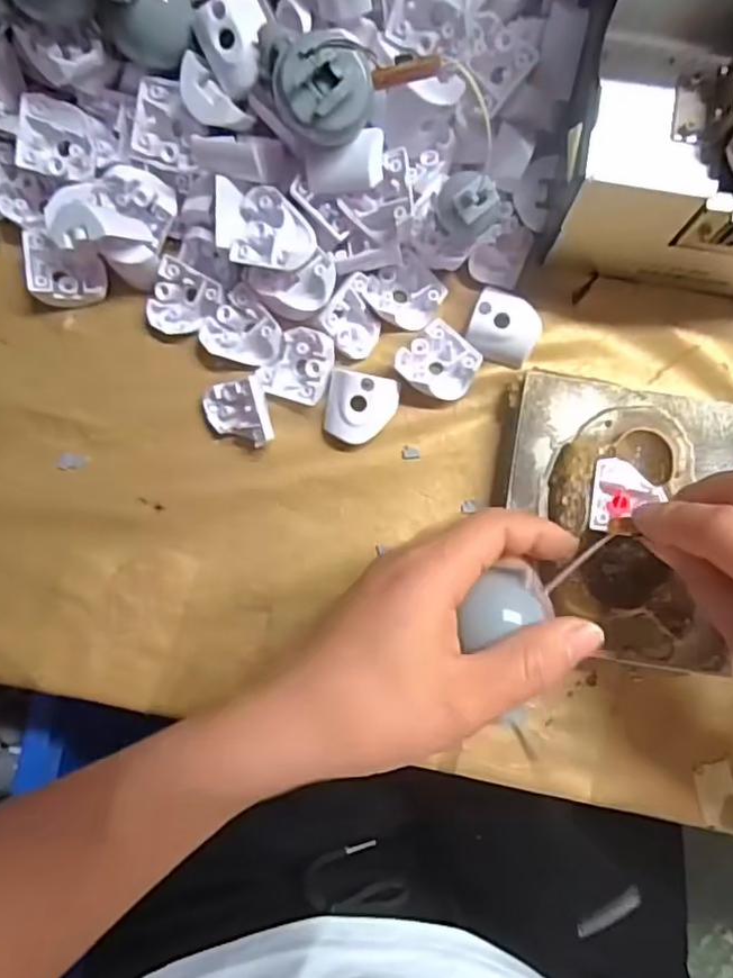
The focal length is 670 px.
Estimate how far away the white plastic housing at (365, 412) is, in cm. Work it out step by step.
Opposite edges: (358, 371), (358, 446)
Physical size ≈ 3.3 cm
Apparent size = 446 - 371 = 75 px
Distance from the camera = focal length · physical size / apparent size = 670 · 3.3 / 75 = 29.5 cm
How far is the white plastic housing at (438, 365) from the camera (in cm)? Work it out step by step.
Opposite edges: (400, 347), (460, 399)
Physical size ≈ 3.6 cm
Apparent size = √((460 - 400)² + (399 - 347)²) = 79 px
Distance from the camera = focal length · physical size / apparent size = 670 · 3.6 / 79 = 30.5 cm
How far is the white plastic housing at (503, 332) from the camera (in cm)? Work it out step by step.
Opposite edges: (470, 315), (538, 340)
Physical size ≈ 3.3 cm
Apparent size = √((538 - 470)² + (340 - 315)²) = 72 px
Distance from the camera = focal length · physical size / apparent size = 670 · 3.3 / 72 = 30.7 cm
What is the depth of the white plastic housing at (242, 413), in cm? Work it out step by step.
Opposite edges: (202, 413), (269, 413)
Physical size ≈ 3.0 cm
Apparent size = 269 - 202 = 67 px
Distance from the camera = focal length · physical size / apparent size = 670 · 3.0 / 67 = 30.0 cm
